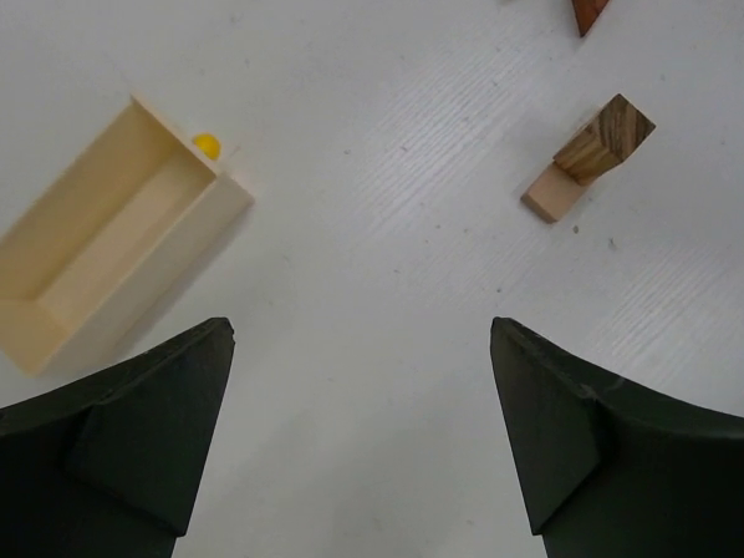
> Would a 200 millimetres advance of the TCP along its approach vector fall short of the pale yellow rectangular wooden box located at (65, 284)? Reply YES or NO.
NO
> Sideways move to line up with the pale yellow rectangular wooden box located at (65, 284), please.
22.1 centimetres left
